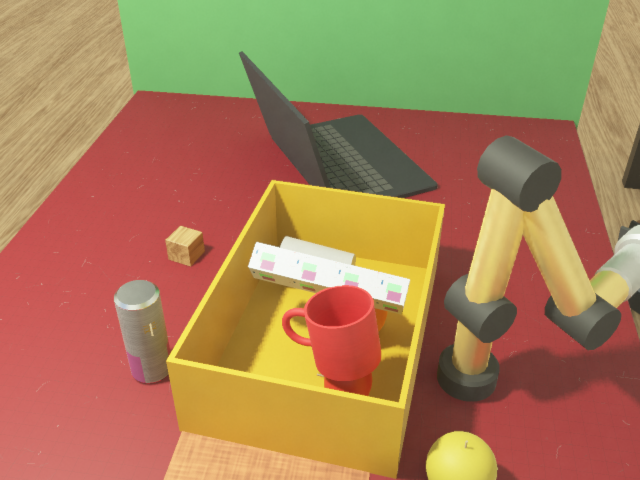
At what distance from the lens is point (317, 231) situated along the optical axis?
1.072 metres

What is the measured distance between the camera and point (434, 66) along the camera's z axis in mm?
1435

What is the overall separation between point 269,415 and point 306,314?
4.65 inches

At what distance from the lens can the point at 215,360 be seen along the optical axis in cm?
89.3

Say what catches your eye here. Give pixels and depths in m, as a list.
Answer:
- laptop [339,146]: 1.343 m
- can [143,330]: 0.822 m

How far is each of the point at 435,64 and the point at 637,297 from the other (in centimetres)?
119.2

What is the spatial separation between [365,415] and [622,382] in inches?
14.82

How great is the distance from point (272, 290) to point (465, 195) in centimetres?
41.9

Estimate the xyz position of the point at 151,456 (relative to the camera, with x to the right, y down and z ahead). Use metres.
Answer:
(-0.193, 0.248, 0.794)

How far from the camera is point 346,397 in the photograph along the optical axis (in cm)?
71.1

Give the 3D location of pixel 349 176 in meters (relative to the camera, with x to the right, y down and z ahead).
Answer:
(0.054, -0.115, 1.255)

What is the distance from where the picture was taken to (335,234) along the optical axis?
106.6 cm

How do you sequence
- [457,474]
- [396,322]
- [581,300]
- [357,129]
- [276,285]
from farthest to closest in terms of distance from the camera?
[357,129] > [276,285] > [396,322] > [581,300] > [457,474]

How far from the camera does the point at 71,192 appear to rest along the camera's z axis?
1235mm

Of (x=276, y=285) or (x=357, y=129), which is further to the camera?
(x=357, y=129)

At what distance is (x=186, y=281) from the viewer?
3.414ft

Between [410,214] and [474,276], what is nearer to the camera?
[474,276]

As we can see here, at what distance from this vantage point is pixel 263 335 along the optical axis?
94.6 centimetres
